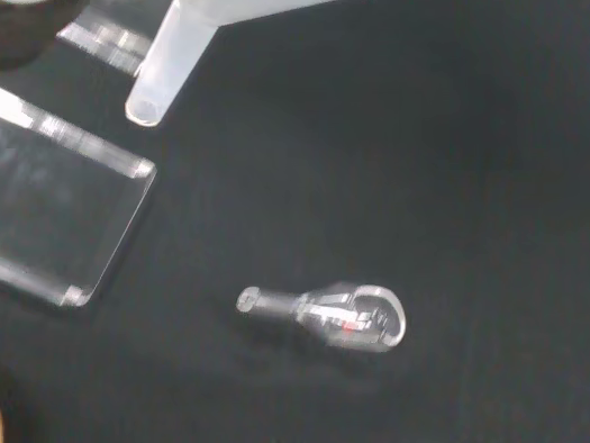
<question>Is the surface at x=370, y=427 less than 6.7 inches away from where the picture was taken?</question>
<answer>no</answer>
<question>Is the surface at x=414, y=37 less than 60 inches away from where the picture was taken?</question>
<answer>yes</answer>
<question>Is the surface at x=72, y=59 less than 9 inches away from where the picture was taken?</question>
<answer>no</answer>
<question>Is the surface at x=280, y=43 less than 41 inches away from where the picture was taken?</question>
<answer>yes</answer>
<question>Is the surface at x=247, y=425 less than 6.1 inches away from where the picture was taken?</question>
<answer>no</answer>
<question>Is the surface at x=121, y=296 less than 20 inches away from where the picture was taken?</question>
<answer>yes</answer>
